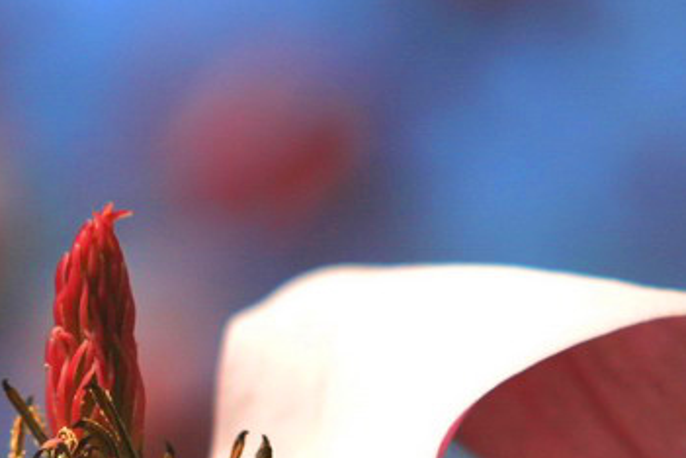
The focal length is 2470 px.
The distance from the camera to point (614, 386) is 155 millimetres.
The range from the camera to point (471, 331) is 148 millimetres.
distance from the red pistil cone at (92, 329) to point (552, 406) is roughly 30 millimetres
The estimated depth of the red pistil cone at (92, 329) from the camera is 148 millimetres.
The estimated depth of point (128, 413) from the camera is 150 millimetres.
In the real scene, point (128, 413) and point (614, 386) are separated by 31 millimetres, point to point.
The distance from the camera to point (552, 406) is 158 millimetres.
